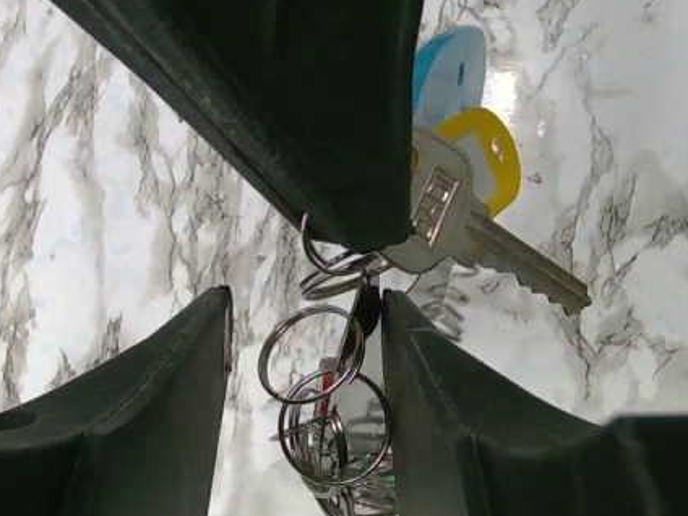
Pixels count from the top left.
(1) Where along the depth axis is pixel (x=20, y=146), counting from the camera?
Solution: Roughly 516 mm.
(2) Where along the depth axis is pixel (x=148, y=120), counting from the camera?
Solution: Roughly 476 mm.
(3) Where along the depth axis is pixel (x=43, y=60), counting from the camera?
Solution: Roughly 520 mm.
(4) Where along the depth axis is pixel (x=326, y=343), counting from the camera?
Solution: Roughly 408 mm.
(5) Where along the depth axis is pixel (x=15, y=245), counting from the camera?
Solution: Roughly 504 mm.
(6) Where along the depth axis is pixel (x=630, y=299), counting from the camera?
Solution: Roughly 354 mm.
